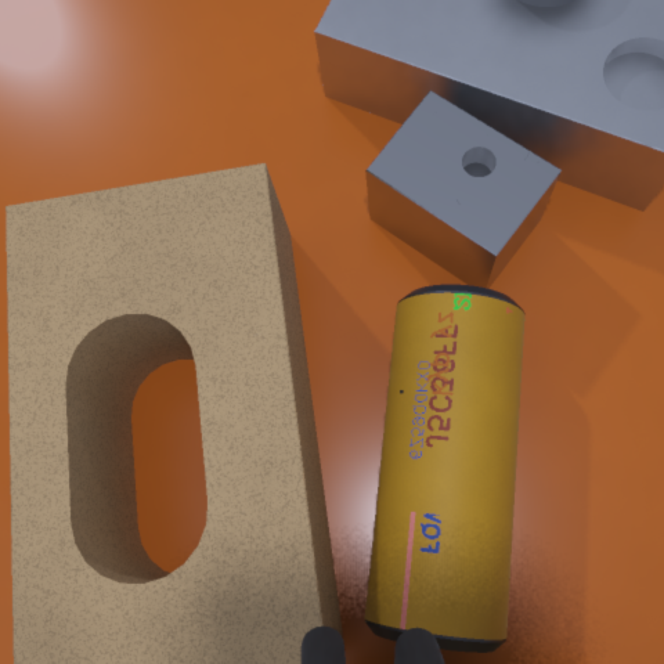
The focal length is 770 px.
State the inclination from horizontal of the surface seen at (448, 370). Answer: 8°
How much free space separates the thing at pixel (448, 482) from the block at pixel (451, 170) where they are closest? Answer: 0.5 inches
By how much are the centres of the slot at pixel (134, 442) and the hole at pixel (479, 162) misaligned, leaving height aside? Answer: 6.8 inches
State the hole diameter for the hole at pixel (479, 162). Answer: 0.5 inches
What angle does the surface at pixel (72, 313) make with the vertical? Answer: 90°
